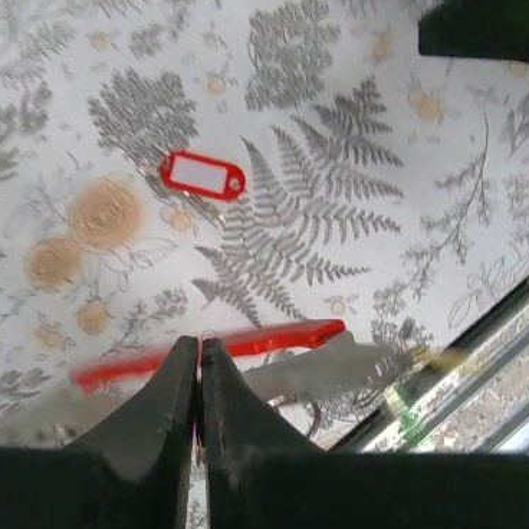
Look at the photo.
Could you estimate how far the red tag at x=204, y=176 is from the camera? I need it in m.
0.314 m

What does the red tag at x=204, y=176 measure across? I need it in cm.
2.2 cm

